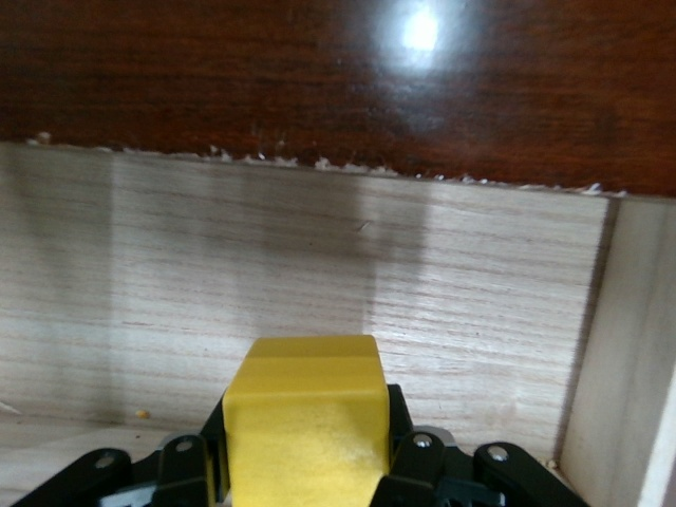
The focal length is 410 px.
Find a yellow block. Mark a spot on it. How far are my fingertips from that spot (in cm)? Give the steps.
Where the fingertips would meet: at (313, 403), depth ≈ 16.4 cm
Yellow block: at (306, 401), depth ≈ 12.6 cm
Forward = object depth - fingertip depth = 12.6 - 16.4 = -3.8 cm
Right of the fingertips ≈ 0.0 cm
Down from the fingertips ≈ -1.5 cm
Distance = sqrt(forward^2 + right^2 + down^2) = sqrt((-3.8)^2 + 0.0^2 + (-1.5)^2) = 4.1 cm
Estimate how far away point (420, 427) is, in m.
0.13
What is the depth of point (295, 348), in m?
0.16
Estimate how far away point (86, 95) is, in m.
0.16
